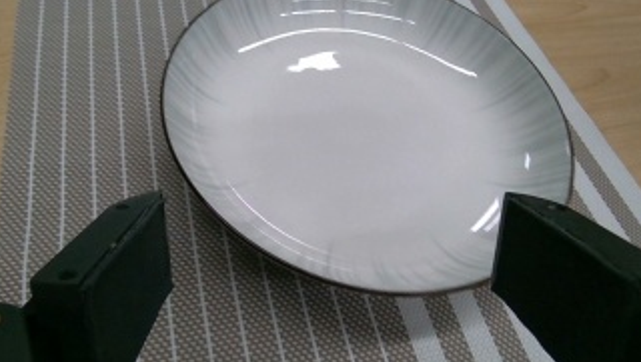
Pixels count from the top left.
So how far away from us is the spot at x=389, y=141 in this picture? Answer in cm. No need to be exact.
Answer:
Somewhere near 22 centimetres.
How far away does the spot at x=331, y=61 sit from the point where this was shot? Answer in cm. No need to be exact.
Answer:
Its depth is about 24 centimetres.
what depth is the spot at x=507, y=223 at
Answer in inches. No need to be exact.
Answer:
The depth is 4 inches.
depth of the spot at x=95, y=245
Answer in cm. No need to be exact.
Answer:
I'd say 7 centimetres.
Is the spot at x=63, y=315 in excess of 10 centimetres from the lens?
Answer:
no
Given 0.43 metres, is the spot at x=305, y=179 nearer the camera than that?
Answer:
yes
